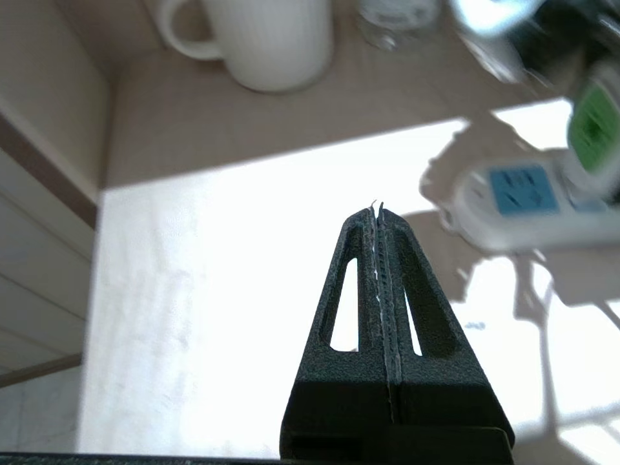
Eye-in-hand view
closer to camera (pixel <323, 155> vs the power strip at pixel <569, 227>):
The power strip at pixel <569, 227>
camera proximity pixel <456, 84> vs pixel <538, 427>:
Pixel <538, 427>
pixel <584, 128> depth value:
20.6 centimetres
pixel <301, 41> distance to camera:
33.8 centimetres
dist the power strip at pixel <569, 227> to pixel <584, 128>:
6.7 centimetres
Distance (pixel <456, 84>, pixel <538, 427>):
26.6 centimetres
